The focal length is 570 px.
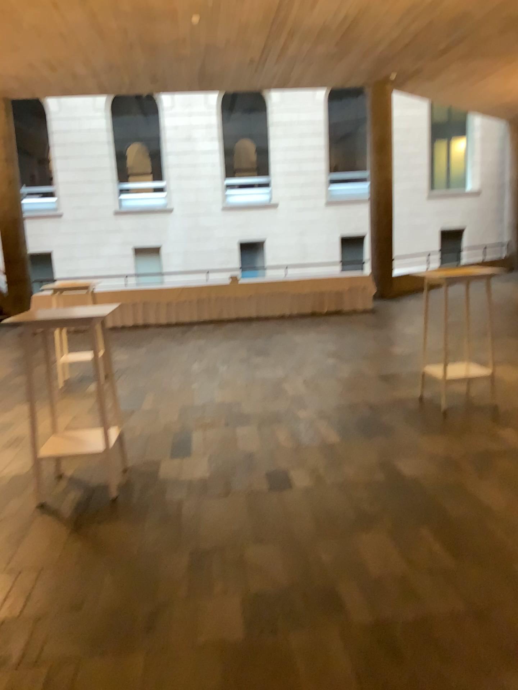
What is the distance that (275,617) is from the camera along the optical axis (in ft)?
7.94

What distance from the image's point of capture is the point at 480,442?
4316 millimetres

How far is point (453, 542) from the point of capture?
9.73 feet

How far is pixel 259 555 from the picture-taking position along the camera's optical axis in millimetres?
2906

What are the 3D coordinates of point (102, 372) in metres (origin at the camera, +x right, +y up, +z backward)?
(-1.02, -0.23, -3.75)

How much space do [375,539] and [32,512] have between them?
2084 mm

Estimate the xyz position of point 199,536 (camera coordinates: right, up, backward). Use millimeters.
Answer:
(-318, -1088, -3129)

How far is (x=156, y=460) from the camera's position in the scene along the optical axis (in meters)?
4.27

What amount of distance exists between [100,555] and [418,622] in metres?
1.62

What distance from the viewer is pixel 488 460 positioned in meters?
3.97

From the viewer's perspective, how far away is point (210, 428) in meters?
4.94

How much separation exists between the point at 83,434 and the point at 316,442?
1754mm

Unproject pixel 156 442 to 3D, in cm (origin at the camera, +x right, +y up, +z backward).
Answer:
(-83, -85, -467)

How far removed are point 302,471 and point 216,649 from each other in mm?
1784

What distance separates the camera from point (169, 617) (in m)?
2.45

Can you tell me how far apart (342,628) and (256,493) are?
135 cm

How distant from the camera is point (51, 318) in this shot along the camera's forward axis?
3572mm

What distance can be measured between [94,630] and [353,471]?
80.0 inches
